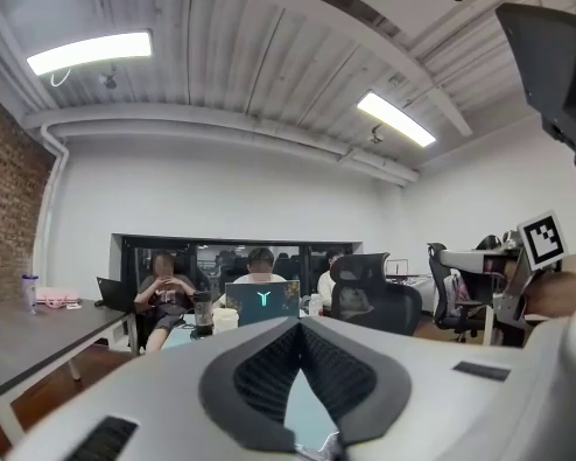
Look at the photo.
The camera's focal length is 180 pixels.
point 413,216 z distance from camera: 2.61 metres.
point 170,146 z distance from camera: 1.79 metres.
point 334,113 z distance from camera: 1.92 metres.
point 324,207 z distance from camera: 2.53 metres.
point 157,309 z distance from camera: 1.07 metres.
